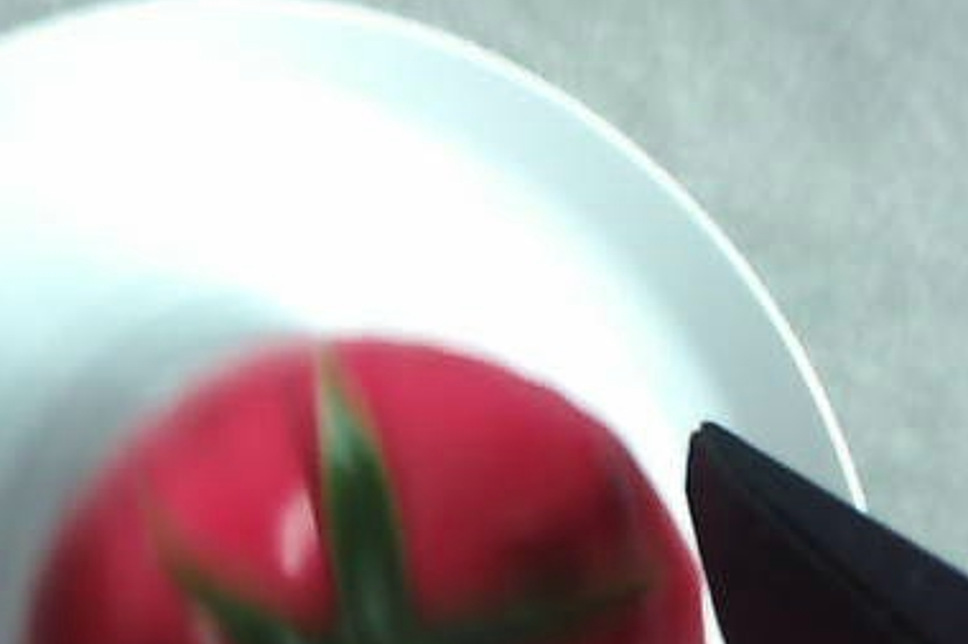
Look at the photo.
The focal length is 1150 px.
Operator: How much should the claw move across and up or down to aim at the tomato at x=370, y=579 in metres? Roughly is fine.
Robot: Right by 0.00 m, then down by 0.01 m.
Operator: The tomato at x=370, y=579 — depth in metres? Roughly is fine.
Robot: 0.12 m.
